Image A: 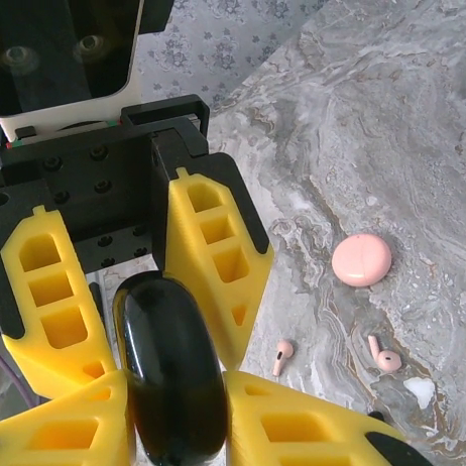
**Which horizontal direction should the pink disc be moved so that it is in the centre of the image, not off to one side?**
left

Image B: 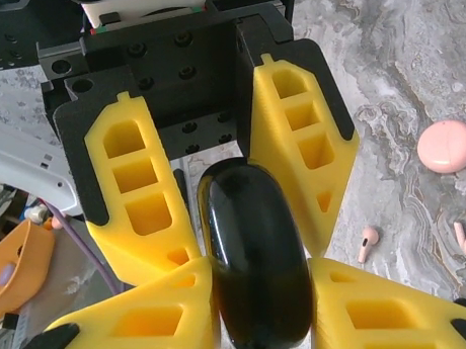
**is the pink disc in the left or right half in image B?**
right

